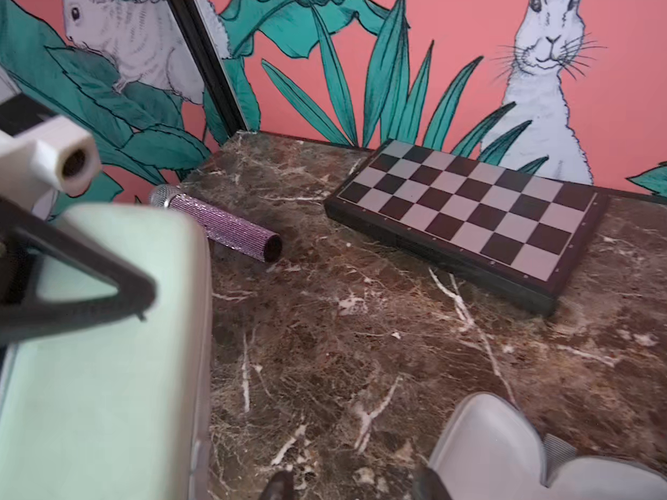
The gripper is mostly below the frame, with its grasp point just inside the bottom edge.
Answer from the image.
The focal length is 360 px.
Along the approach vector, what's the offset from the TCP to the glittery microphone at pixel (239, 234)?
36 cm along the approach axis.
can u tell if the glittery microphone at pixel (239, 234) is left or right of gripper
From what I can see, left.
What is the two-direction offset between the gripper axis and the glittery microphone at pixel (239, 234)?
Move the gripper 14 cm left and 6 cm down.
